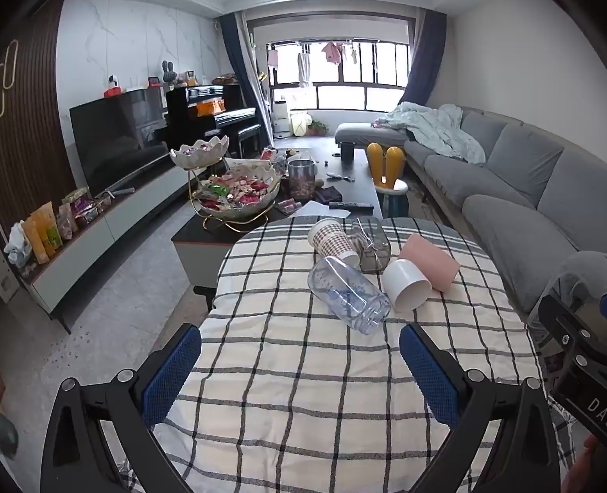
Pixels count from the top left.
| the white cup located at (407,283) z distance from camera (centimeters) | 32 |
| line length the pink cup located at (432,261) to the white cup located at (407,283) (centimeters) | 9 |
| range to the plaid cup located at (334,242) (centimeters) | 41 |
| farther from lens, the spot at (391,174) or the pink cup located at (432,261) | spot at (391,174) |
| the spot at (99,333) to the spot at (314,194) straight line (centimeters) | 125 |
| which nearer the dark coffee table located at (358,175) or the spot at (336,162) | dark coffee table located at (358,175) |
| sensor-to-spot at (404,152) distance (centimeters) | 213 |
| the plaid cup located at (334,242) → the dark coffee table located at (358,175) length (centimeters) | 82 |
